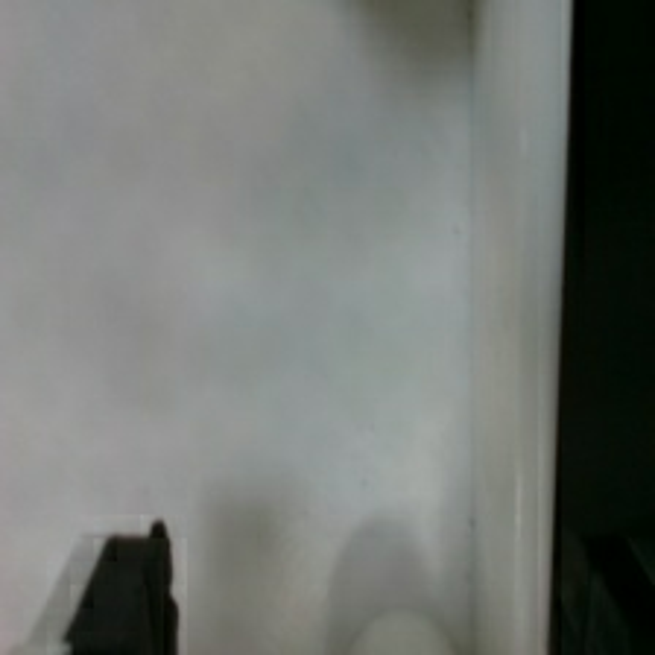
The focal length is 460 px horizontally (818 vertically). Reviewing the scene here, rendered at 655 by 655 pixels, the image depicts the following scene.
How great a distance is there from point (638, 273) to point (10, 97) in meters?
0.132

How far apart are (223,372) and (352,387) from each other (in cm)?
2.8

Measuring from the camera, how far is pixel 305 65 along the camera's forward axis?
91mm

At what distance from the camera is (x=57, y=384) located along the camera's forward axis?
100mm

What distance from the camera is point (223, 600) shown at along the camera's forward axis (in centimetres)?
10.8

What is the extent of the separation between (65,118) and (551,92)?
9.7 cm

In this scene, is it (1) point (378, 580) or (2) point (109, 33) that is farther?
(1) point (378, 580)

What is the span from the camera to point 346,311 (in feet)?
0.330

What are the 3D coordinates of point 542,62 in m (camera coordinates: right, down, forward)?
(0.042, -0.029, 0.092)

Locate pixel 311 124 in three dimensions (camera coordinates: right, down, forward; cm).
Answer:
(-0.4, -2.2, 9.3)

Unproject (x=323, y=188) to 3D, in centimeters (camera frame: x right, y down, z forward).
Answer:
(-0.2, -1.6, 9.6)

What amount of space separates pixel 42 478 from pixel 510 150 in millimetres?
107

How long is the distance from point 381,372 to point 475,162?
3.2cm

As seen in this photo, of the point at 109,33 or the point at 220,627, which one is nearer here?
the point at 109,33

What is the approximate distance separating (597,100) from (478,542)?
6.0cm

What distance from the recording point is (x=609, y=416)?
0.105 metres

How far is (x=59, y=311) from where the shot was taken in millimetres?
98

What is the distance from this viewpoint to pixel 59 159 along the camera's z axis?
9.3 centimetres

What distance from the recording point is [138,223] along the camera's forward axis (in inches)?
3.77

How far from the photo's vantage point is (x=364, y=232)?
9.7 cm
